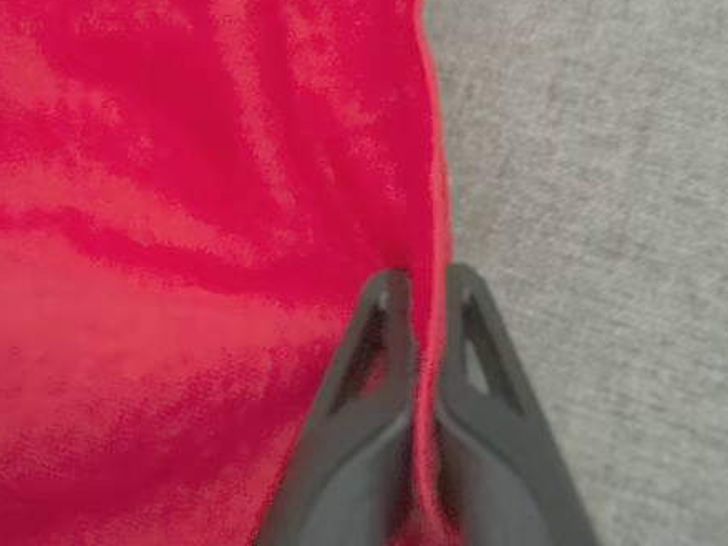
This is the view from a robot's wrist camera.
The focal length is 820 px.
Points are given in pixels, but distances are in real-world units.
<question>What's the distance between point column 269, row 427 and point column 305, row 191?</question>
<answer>3.3 centimeters</answer>
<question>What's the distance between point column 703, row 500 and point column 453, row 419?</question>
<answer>3.7 centimeters</answer>
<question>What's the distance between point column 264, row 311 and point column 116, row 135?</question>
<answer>3.8 centimeters</answer>
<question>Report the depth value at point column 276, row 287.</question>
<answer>11.4 centimeters</answer>
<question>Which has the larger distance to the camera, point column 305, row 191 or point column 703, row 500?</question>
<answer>point column 305, row 191</answer>
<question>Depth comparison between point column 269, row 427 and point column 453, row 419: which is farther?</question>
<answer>point column 269, row 427</answer>
